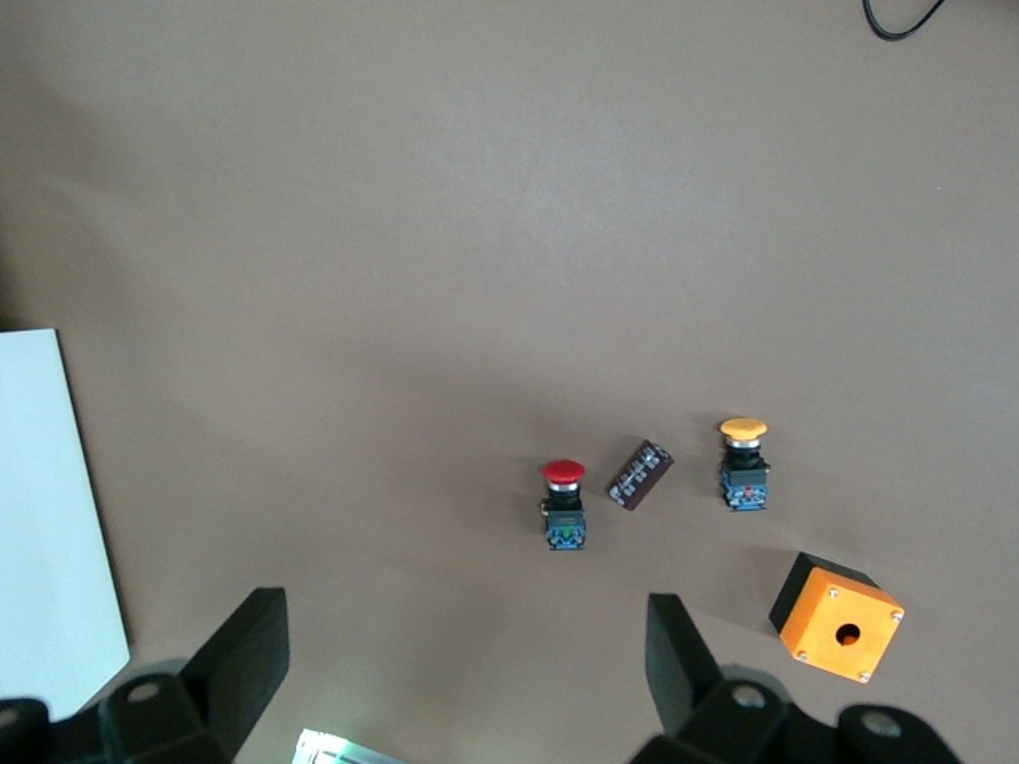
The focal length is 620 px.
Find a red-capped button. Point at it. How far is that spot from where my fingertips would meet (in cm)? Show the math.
Where the fingertips would meet: pixel (473, 608), depth ≈ 16.4 cm
Red-capped button: pixel (561, 473), depth ≈ 55.3 cm
Forward = object depth - fingertip depth = 55.3 - 16.4 = 38.9 cm
Right of the fingertips ≈ 5.4 cm
Down from the fingertips ≈ 2.0 cm
Total distance = sqrt(forward^2 + right^2 + down^2) = sqrt(38.9^2 + 5.4^2 + 2.0^2) = 39.3 cm
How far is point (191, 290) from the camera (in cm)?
57.1
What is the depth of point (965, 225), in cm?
52.3
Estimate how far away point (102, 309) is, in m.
0.580
